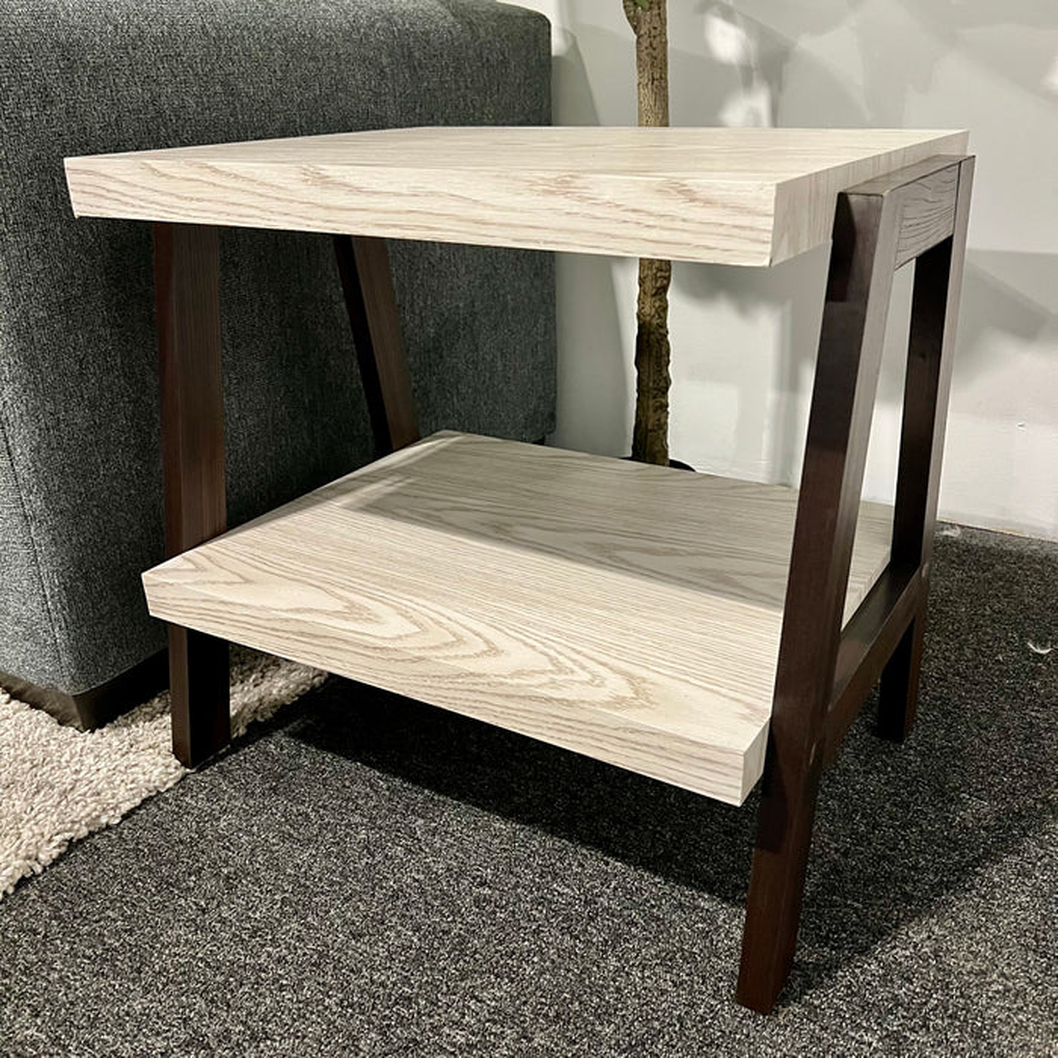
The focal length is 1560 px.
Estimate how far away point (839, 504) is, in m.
0.944
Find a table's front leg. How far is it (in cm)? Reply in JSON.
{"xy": [191, 464], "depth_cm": 122.5}
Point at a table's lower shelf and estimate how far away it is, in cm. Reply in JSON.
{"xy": [531, 596], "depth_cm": 113.7}
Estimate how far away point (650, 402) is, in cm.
168.1
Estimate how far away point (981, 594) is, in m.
1.546
